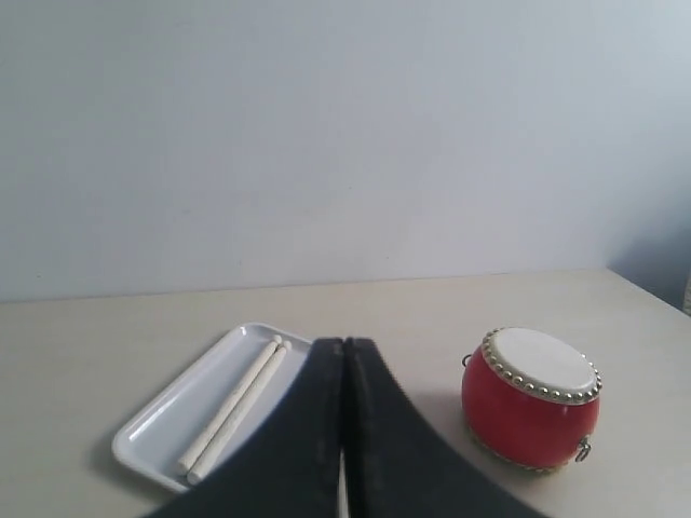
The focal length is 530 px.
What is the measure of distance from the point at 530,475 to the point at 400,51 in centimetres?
53.3

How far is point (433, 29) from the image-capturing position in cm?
72.2

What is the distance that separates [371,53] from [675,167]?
0.722 metres

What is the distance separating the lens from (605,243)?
1084 mm

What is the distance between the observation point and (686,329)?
914mm

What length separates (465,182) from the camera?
872mm

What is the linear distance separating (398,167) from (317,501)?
0.762 meters

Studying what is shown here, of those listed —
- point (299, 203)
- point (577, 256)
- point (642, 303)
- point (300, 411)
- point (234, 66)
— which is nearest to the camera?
point (300, 411)

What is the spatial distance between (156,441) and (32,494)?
104 mm

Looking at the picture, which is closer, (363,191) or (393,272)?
(363,191)

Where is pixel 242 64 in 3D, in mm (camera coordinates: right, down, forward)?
(-121, -206, 642)

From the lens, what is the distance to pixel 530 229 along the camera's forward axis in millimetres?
982

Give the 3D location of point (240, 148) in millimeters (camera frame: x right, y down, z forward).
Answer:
(-134, -113, 694)

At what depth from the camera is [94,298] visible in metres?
0.707

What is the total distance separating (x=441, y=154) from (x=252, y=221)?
0.309 metres

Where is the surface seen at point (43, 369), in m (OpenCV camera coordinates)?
(-0.318, 0.143, 0.572)

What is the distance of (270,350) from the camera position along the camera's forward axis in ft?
2.152

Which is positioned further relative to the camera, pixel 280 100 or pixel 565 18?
pixel 565 18

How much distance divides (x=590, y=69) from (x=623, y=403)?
51.2cm

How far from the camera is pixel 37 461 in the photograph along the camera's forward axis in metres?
0.466

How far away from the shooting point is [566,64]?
0.837m

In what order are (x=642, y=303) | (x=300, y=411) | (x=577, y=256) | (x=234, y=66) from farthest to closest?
(x=577, y=256) → (x=642, y=303) → (x=234, y=66) → (x=300, y=411)

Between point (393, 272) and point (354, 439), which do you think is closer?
point (354, 439)
